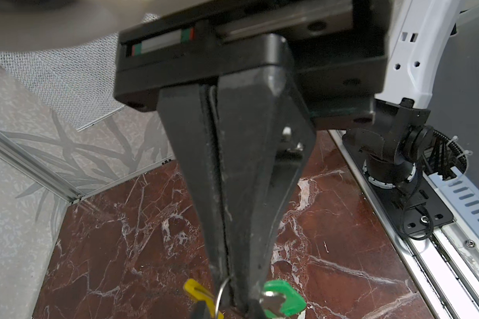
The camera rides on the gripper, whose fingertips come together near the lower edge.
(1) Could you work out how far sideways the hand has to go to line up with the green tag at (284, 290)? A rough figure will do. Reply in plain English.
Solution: 3 centimeters to the right.
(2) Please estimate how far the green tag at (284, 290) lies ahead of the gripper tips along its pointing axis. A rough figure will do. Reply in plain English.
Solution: 2 centimeters in the pointing direction.
